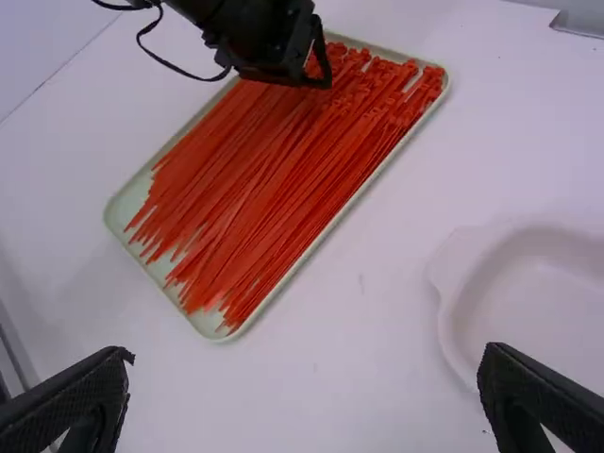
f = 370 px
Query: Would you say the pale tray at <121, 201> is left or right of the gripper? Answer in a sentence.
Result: From the hand's current position, the pale tray at <121, 201> is to the left.
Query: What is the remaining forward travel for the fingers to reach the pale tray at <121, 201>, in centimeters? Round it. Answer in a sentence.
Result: The approach-axis offset between the TCP and the pale tray at <121, 201> is 36 centimeters.
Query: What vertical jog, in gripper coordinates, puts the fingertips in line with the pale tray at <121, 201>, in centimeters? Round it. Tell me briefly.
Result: Move 9 centimeters down.
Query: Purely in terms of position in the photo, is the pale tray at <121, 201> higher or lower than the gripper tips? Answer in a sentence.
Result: In the photo, the pale tray at <121, 201> appears higher than the gripper tips.
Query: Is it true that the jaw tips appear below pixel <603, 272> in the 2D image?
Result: Yes.
